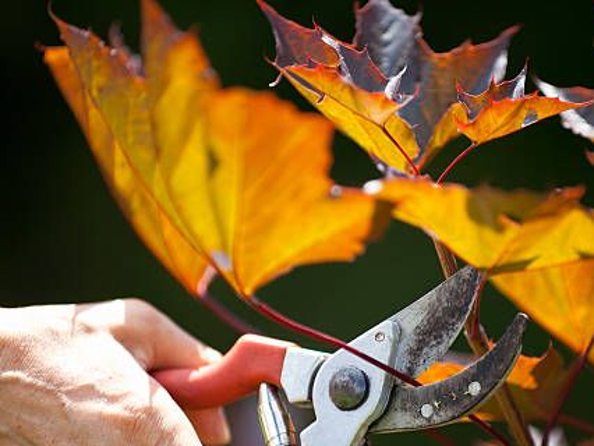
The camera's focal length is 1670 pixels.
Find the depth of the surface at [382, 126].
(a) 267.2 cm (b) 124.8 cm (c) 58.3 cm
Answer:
(c) 58.3 cm
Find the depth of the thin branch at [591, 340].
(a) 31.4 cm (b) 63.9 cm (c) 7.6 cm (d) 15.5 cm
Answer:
(b) 63.9 cm
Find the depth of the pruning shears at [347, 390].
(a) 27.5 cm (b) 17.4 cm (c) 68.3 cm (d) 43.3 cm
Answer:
(c) 68.3 cm
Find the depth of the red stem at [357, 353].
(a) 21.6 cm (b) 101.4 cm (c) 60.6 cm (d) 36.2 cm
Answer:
(c) 60.6 cm
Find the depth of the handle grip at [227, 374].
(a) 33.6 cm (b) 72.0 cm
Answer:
(b) 72.0 cm
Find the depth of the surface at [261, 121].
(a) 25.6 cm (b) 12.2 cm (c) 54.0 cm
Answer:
(c) 54.0 cm
